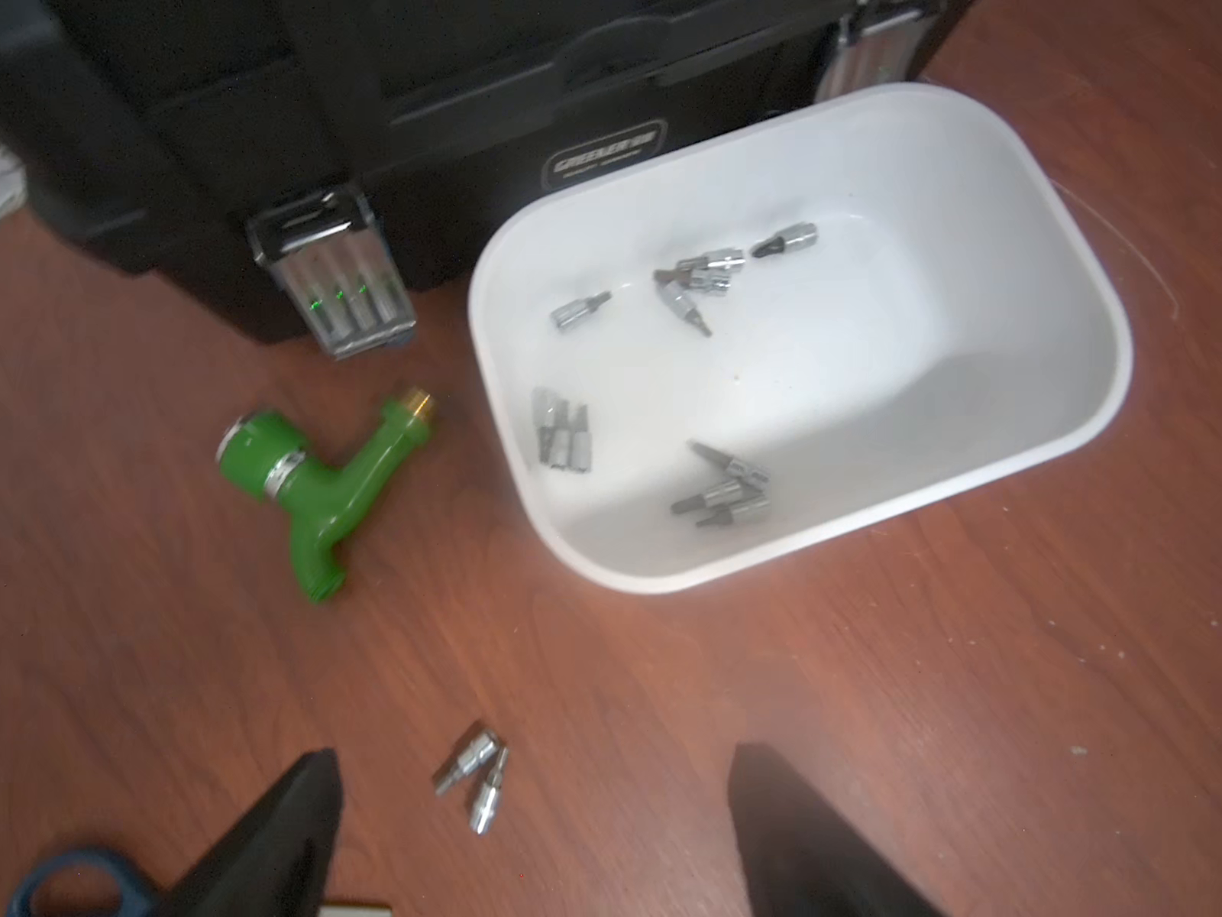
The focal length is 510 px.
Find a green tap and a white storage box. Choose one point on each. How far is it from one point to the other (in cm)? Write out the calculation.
Green tap: at (263, 456), depth ≈ 24.3 cm
White storage box: at (914, 358), depth ≈ 26.4 cm
Difference across the image ≈ 32.7 cm
Depth difference = 26.4 − 24.3 = 2.1 cm
Total distance = √(difference across the image² + depth difference²) = √(32.7² + 2.1²) = 32.8 cm
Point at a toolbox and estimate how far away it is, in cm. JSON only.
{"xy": [293, 154], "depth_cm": 17.9}
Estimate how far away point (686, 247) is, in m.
0.28
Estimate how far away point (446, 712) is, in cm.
24.7
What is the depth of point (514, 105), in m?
0.19
